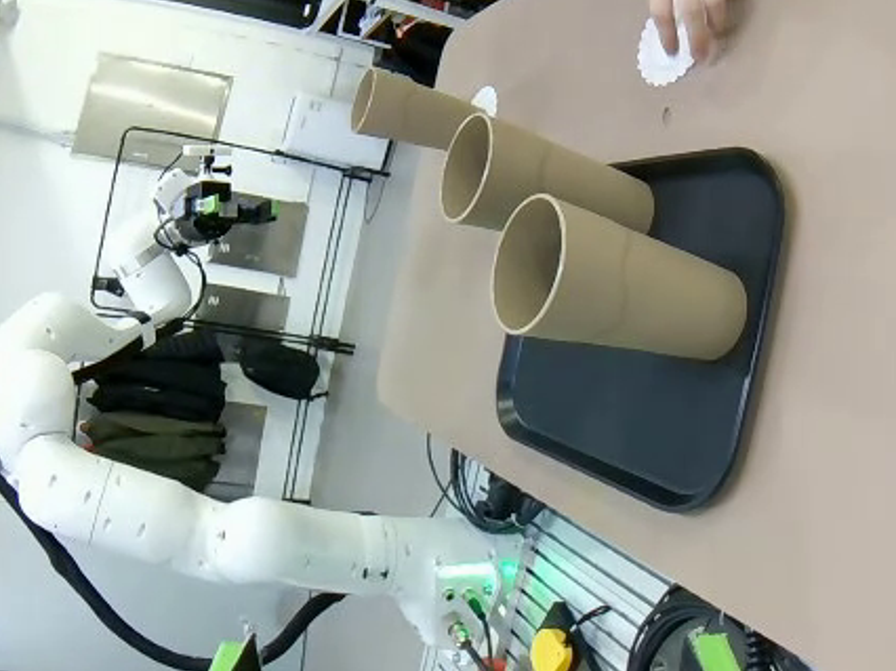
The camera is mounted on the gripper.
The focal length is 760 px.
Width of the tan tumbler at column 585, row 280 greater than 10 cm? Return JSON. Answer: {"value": false}
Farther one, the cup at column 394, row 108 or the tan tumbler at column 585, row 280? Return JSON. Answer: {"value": "cup"}
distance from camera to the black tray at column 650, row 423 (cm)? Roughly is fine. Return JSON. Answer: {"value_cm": 57}
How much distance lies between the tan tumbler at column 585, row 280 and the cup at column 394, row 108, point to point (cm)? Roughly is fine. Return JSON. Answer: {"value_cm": 54}
